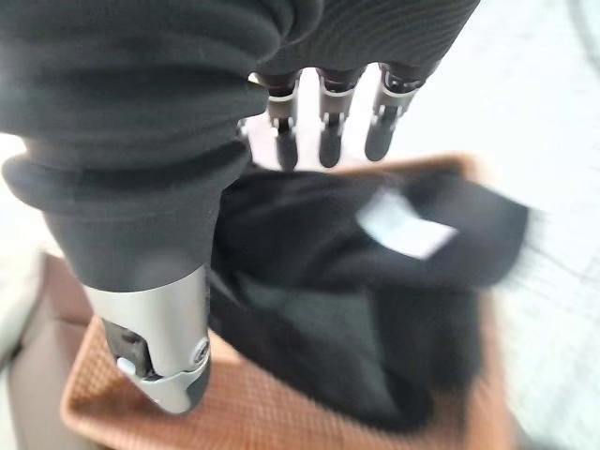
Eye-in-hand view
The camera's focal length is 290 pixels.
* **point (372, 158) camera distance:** 7 inches.
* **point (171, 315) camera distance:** 3 inches.
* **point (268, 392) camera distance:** 13 inches.
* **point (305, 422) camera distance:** 12 inches.
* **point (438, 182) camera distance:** 10 inches.
